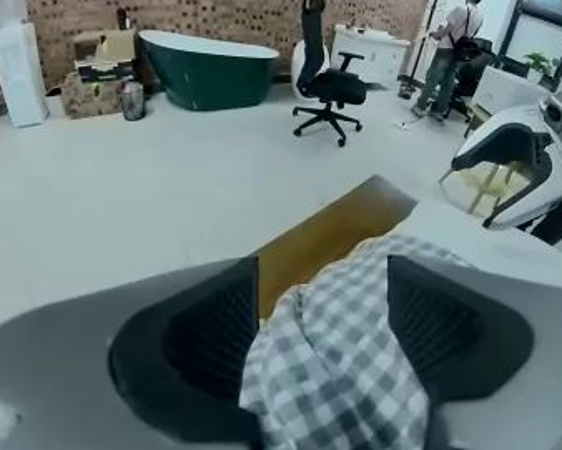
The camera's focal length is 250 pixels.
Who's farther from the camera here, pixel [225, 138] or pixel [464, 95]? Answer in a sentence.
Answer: The farther one is pixel [464, 95].
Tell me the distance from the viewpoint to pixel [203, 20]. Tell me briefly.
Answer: Roughly 1.97 m from the viewpoint.
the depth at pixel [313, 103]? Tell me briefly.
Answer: Somewhere near 2.54 m.
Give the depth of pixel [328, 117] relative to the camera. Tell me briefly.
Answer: Looks like 2.06 m.
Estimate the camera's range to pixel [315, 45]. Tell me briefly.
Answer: Looks like 1.64 m.
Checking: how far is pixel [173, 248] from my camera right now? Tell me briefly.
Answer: Depth: 1.24 m.
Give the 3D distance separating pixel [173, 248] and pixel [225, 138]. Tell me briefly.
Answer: roughly 1.03 m
